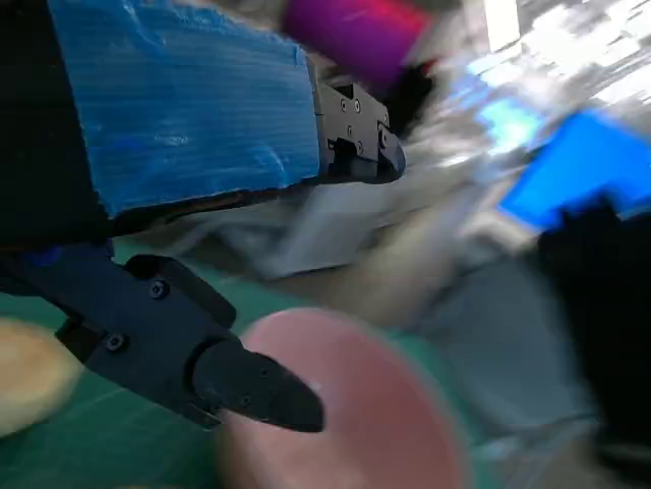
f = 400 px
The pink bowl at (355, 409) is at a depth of forty centimetres.
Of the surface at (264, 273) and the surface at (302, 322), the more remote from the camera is the surface at (264, 273).
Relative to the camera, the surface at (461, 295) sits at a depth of one hundred eleven centimetres.
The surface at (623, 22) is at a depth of two hundred eighty-seven centimetres.
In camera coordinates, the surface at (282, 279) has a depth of one hundred eighty-one centimetres.
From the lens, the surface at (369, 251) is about two hundred sixty-seven centimetres away.
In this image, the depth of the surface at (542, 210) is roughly one hundred twenty-three centimetres.
